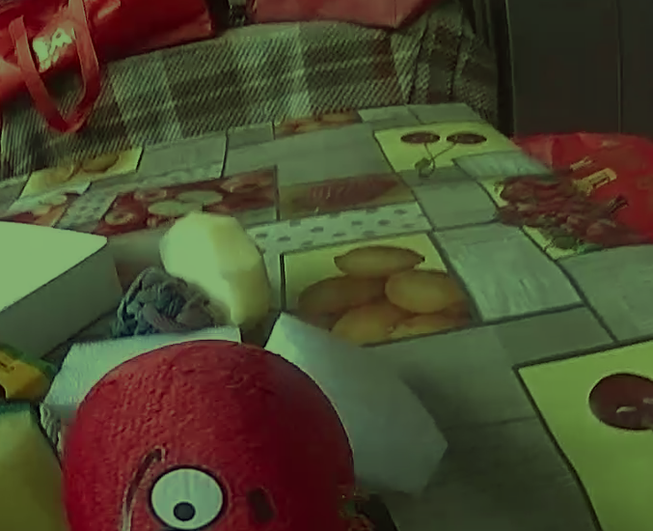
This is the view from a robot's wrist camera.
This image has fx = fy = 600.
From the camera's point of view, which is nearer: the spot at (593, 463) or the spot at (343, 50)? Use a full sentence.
Between the spot at (343, 50) and the spot at (593, 463), the nearer to the camera turns out to be the spot at (593, 463).
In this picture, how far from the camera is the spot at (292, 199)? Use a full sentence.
Along the camera's viewing axis, the spot at (292, 199) is 485 mm out.
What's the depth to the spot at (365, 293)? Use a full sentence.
The image puts the spot at (365, 293) at a depth of 334 mm.
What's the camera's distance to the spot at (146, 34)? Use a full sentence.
From the lens, the spot at (146, 34) is about 795 mm away.
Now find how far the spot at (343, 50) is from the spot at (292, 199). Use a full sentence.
The distance of the spot at (292, 199) from the spot at (343, 50) is about 373 mm.
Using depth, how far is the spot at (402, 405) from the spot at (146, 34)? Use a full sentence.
The Euclidean distance from the spot at (402, 405) to the spot at (146, 34) measures 773 mm.
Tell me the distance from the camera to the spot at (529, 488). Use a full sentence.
The spot at (529, 488) has a depth from the camera of 191 mm.
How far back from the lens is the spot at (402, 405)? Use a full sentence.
The camera sees the spot at (402, 405) at a depth of 184 mm.
